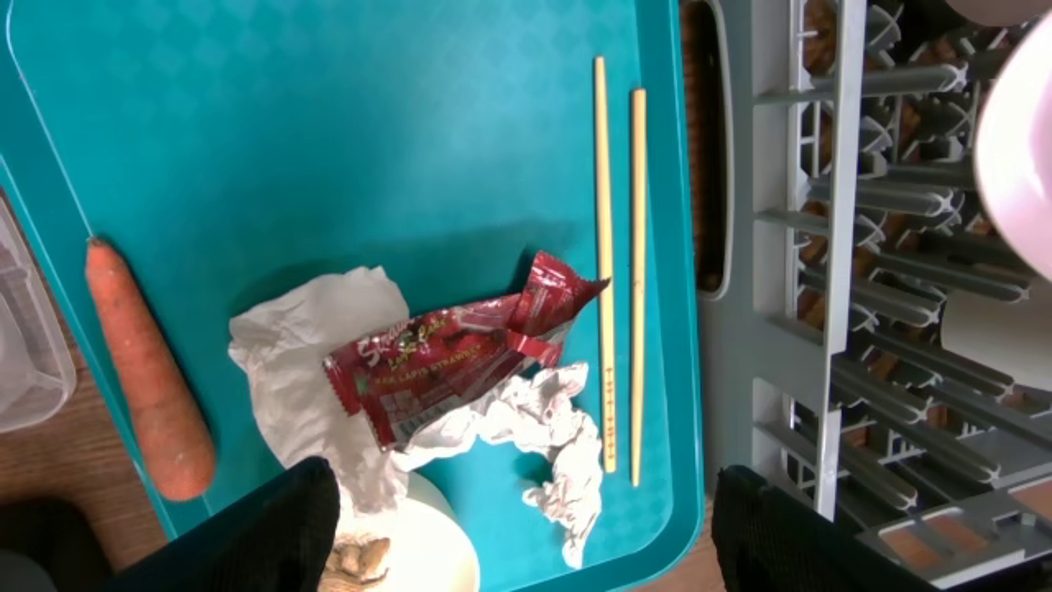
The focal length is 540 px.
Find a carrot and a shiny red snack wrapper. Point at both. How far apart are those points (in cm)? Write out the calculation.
Carrot: pixel (173, 436), depth: about 24.8 cm
Shiny red snack wrapper: pixel (415, 370), depth: about 25.4 cm
Difference in the image plane: about 11.7 cm
Depth difference = 25.4 - 24.8 = 0.6 cm
Total distance = sqrt(difference in the image plane^2 + depth difference^2) = sqrt(11.7^2 + 0.6^2) = 11.7 cm
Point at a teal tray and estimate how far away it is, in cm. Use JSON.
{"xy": [286, 140], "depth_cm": 24.5}
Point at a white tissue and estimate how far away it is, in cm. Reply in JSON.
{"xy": [341, 306], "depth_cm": 25.8}
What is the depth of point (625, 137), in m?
0.278
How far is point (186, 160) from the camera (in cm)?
23.9
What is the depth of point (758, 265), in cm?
25.9
